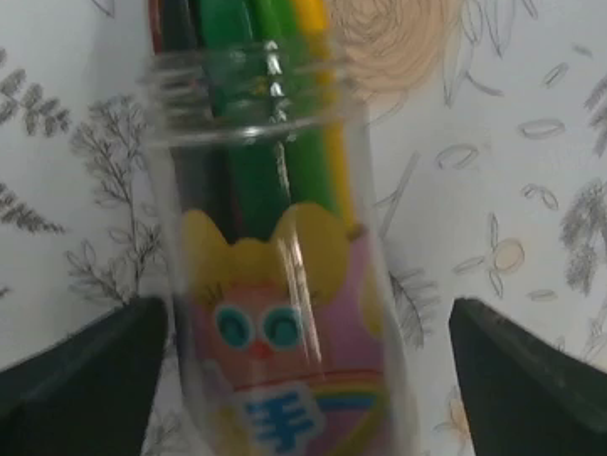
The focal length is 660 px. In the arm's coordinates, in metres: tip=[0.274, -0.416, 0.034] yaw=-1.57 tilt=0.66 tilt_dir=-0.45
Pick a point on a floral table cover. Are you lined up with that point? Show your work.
Floral table cover: pixel (597, 17)
Where the gripper would land if lowered vertically: (303, 309)
Error right in the image: about 0.080 m
Error up in the image: about 0.064 m
Image right, in the arm's axes = (cos(yaw), sin(yaw)) = (cos(-1.57), sin(-1.57)) = (0.001, -1.000)
Image up, in the arm's axes = (-sin(yaw), cos(yaw)) = (1.000, 0.001)
Move = error right * image right + error up * image up = 0.080 * (0.001, -1.000) + 0.064 * (1.000, 0.001) = (0.064, -0.080) m
Target = tip + move = (0.274, -0.416) + (0.064, -0.080) = (0.338, -0.496) m
Distance to move = sqrt(0.064^2 + (-0.080)^2) = 0.102 m
Lined up (within 0.02 m)? 0.102 >= 0.02, so no
